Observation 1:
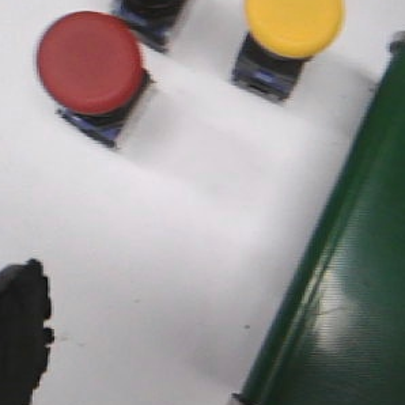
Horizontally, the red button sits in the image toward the left.
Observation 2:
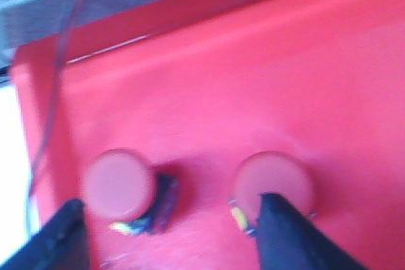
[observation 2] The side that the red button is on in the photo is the left.
